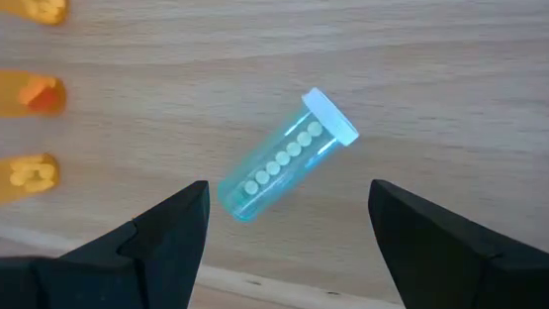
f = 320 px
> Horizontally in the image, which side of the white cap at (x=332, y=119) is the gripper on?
left
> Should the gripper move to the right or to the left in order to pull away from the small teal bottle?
left
